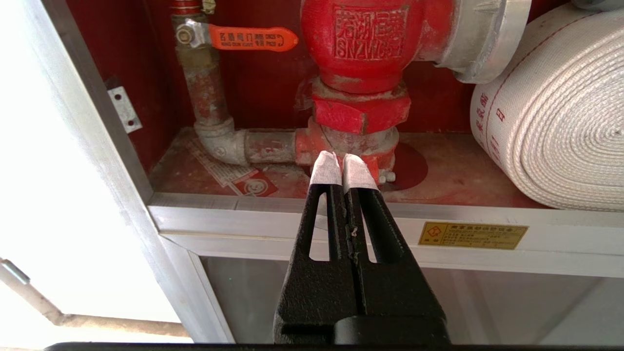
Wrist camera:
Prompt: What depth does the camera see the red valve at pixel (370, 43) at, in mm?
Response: Approx. 232 millimeters

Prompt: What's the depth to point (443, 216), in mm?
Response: Approx. 288 millimeters

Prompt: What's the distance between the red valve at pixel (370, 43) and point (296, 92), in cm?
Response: Approx. 16.9 centimeters

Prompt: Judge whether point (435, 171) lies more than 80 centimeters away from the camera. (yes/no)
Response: No

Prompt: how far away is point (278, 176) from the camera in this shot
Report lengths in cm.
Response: Approx. 34.7 centimeters

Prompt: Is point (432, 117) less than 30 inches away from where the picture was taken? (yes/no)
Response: Yes

